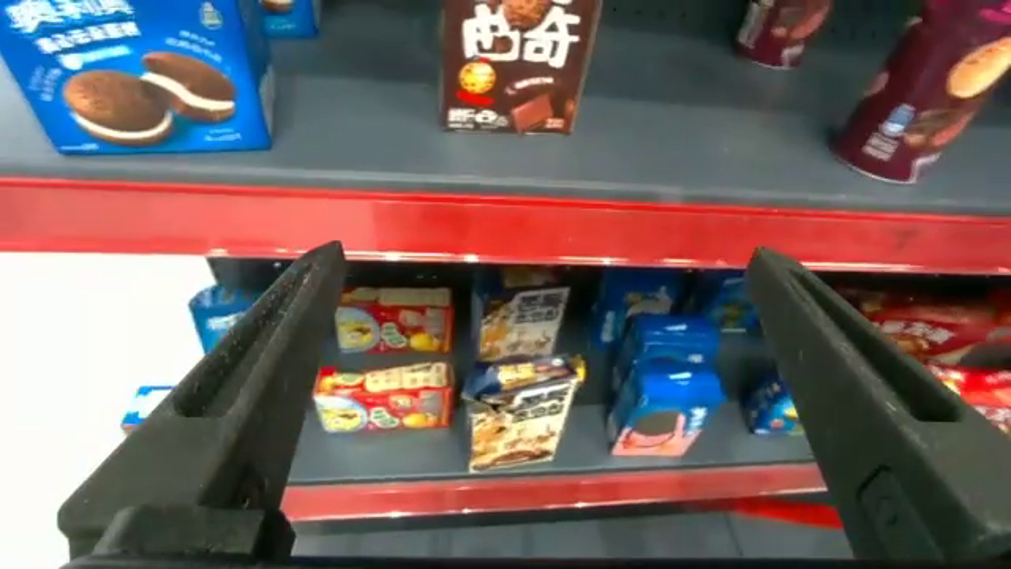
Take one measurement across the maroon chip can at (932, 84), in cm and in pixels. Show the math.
True size ≈ 6.5 cm
Endpoints: (889, 56), (975, 112)
Size in pixels = sqrt((975 - 889)^2 + (112 - 56)^2) = 103 px
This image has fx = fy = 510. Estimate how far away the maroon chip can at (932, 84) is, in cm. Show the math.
Distance = focal length * true size / size in pixels = 510 * 6.5 / 103 = 32.2 cm
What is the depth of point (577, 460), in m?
0.64
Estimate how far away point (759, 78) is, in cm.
46.6
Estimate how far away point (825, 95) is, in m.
0.45
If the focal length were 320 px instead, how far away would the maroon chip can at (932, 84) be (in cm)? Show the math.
Distance = focal length * true size / size in pixels = 320 * 6.5 / 103 = 20.2 cm
